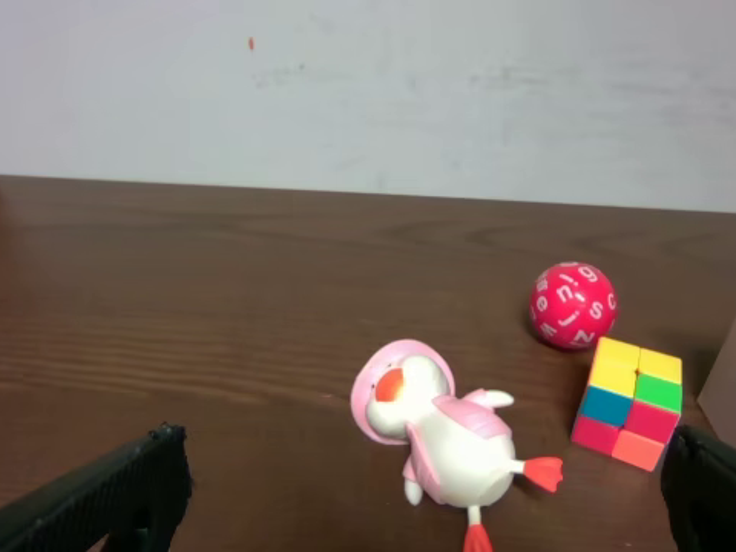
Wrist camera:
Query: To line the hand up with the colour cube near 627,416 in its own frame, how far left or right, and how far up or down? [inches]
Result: right by 4.6 inches and down by 4.7 inches
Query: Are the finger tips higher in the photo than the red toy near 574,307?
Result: no
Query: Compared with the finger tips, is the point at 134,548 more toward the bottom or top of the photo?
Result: bottom
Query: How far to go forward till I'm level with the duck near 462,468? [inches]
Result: about 4.1 inches
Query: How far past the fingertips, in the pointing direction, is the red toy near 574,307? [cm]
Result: about 23.0 centimetres
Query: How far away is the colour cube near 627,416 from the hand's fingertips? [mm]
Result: about 219 millimetres
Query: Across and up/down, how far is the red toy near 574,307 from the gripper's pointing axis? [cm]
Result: right by 10.7 centimetres and down by 9.8 centimetres
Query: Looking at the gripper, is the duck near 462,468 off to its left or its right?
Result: right
